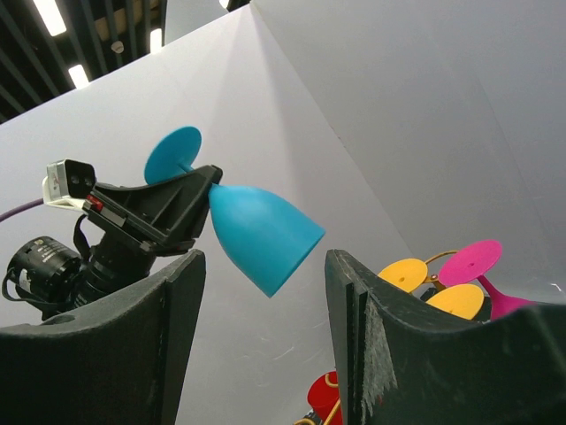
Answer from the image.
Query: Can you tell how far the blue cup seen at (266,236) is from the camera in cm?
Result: 28.7 cm.
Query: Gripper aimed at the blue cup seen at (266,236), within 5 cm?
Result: No.
